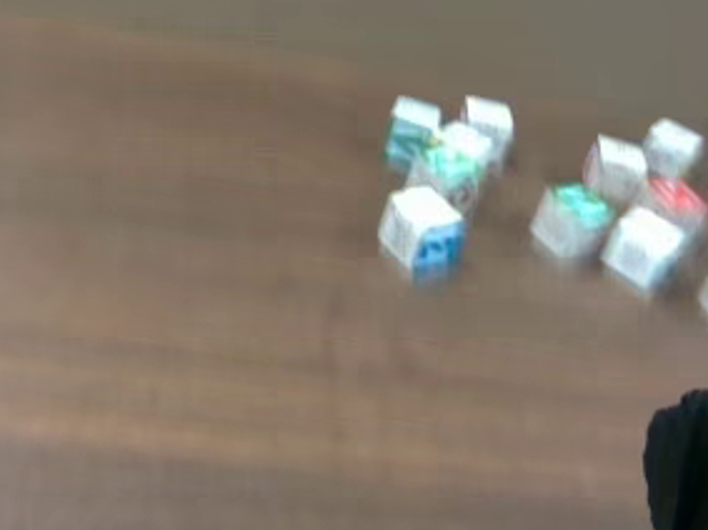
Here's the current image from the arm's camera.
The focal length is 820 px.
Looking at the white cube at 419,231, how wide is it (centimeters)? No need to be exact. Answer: Roughly 5 cm.
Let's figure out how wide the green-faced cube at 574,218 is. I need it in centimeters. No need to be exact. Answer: About 4 cm.
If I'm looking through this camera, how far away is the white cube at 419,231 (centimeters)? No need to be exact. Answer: The camera is 41 cm from the white cube at 419,231.
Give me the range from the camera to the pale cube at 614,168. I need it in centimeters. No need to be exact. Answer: Its depth is about 52 cm.
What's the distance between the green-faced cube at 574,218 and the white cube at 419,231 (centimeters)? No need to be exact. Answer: ~10 cm
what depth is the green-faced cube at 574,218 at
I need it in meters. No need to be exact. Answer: 0.46 m.
